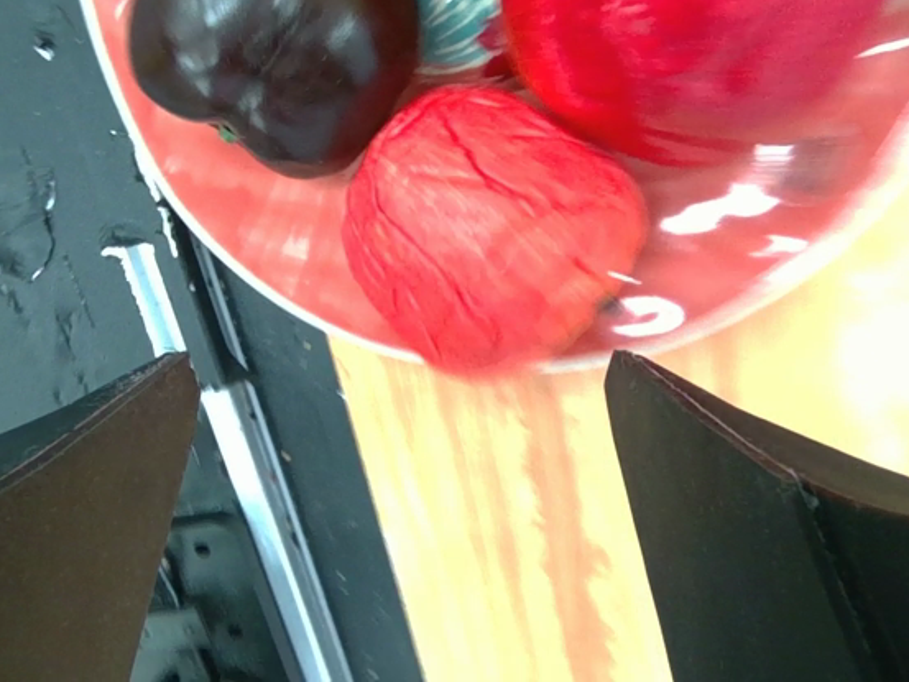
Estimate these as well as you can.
The arm's lateral step to align the jaws with the dark fruit is 25 millimeters left.
The along-axis distance from the fingertips to the dark fruit works out to 49 millimeters.
